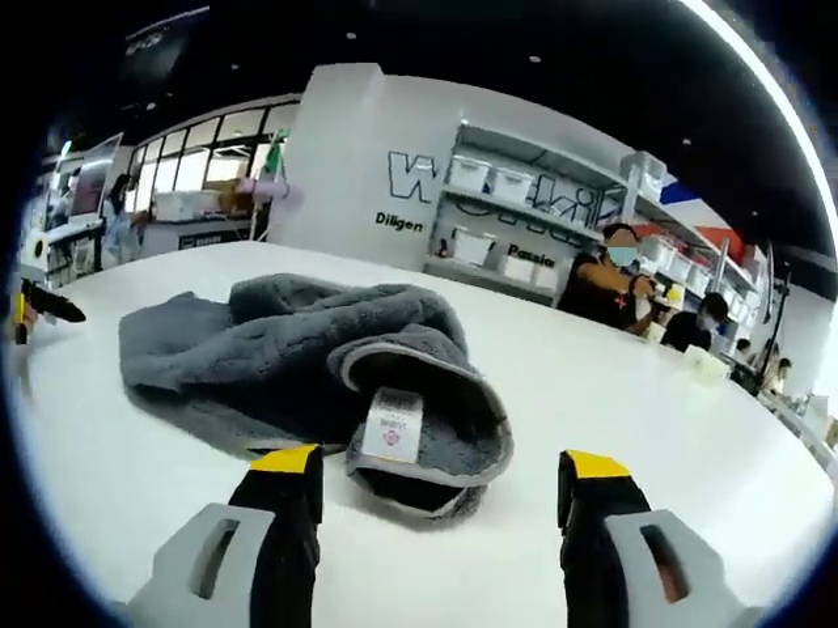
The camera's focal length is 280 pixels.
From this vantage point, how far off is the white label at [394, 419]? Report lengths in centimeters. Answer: 15.5 cm
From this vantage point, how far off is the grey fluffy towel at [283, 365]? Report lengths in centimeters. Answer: 17.1 cm
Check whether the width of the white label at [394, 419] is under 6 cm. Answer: yes
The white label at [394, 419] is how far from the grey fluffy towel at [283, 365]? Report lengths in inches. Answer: 3.4 in
